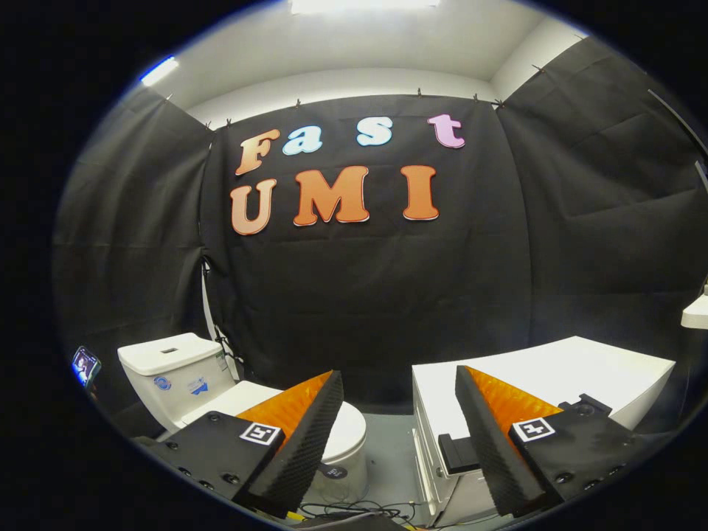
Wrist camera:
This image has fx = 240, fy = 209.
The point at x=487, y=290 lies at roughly 93.1cm from the camera.
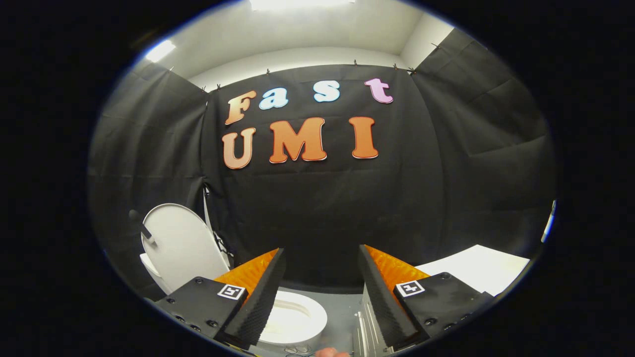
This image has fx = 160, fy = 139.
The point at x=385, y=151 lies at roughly 88.0cm from the camera.
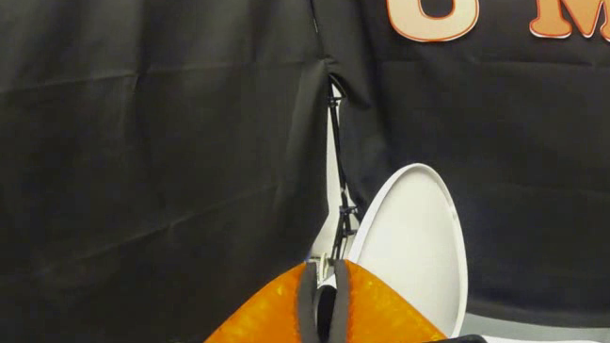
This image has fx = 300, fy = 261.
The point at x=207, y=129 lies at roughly 79.6cm from the camera.
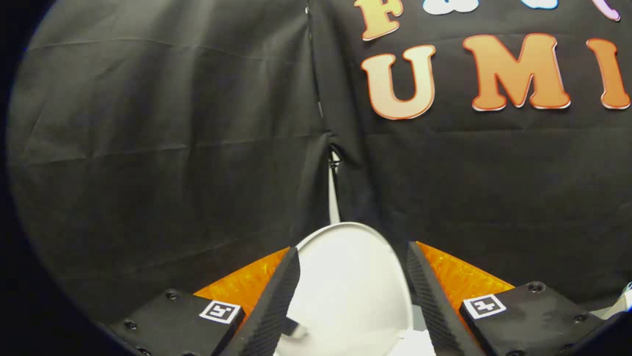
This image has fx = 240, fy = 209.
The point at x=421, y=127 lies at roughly 82.6cm from the camera.
